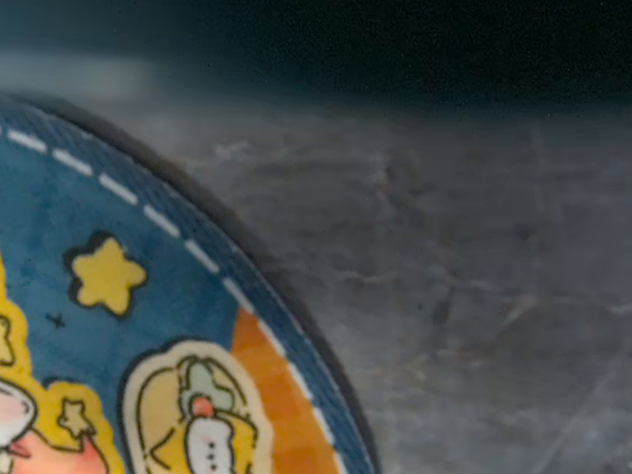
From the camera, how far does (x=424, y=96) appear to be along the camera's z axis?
8.5 centimetres

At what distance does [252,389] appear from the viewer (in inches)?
3.80

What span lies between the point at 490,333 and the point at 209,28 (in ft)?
0.182

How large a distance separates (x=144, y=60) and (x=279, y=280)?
0.116ft

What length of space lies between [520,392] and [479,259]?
0.020 meters

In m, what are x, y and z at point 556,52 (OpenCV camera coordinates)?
(0.027, -0.019, 0.084)

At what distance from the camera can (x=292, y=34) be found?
8.4 cm

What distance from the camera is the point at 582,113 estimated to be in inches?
3.35

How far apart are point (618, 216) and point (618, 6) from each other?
0.023 metres

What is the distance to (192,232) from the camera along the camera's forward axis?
0.091 m

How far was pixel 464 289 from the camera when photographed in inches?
3.58

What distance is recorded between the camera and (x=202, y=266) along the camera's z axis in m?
0.092

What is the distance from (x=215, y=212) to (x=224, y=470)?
0.043 meters

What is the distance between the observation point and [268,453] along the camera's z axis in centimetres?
9.9

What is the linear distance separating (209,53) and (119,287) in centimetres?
3.6

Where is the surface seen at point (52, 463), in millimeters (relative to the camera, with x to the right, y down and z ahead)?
(-50, 40, 103)

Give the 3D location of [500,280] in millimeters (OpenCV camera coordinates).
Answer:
(24, 6, 90)

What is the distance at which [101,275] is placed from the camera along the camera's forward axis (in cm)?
9.3
